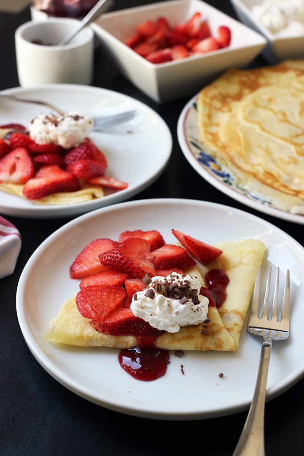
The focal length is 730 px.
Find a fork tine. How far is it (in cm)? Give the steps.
Pixel: (286, 298)
Edge pixels: (285, 319), (288, 269)
Apparent span = √((288 − 285)² + (319 − 269)²) = 50 px
True span ≈ 3.3 cm
Distance from the camera = focal length × true span ÷ apparent span = 730 × 3.3 ÷ 50 = 48.2 cm
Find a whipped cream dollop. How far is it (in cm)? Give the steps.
Pixel: (171, 302)
Edge pixels: (131, 304), (208, 301)
Apparent span = √((208 − 131)² + (304 − 301)²) = 77 px
True span ≈ 4.8 cm
Distance from the camera = focal length × true span ÷ apparent span = 730 × 4.8 ÷ 77 = 45.5 cm
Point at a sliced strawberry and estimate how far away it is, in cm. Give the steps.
Pixel: (124, 324)
Edge pixels: (91, 320), (160, 331)
Apparent span = √((160 − 91)² + (331 − 320)²) = 70 px
True span ≈ 4.5 cm
Distance from the camera = focal length × true span ÷ apparent span = 730 × 4.5 ÷ 70 = 46.9 cm
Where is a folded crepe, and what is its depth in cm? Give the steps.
Pixel: (192, 335)
Edge pixels: (50, 341), (252, 288)
Apparent span = √((252 − 50)² + (341 − 288)²) = 209 px
True span ≈ 13.6 cm
Distance from the camera = focal length × true span ÷ apparent span = 730 × 13.6 ÷ 209 = 47.5 cm
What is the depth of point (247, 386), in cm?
44.1
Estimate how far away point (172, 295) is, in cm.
46.3
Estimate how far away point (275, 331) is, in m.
0.47
